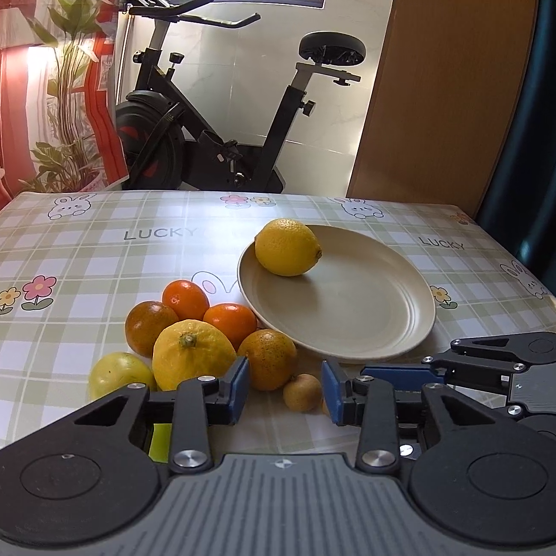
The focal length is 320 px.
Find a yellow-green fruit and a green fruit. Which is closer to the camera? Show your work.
Yellow-green fruit: at (286, 248), depth ≈ 28.8 cm
Green fruit: at (118, 369), depth ≈ 16.7 cm
Compare the depths: 16.7 < 28.8
Answer: green fruit
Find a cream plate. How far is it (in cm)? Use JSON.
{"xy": [362, 306], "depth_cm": 30.5}
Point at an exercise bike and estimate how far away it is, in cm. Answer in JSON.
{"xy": [153, 118], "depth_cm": 97.6}
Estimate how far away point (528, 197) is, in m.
0.497
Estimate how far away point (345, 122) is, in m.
1.112
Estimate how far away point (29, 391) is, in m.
0.175
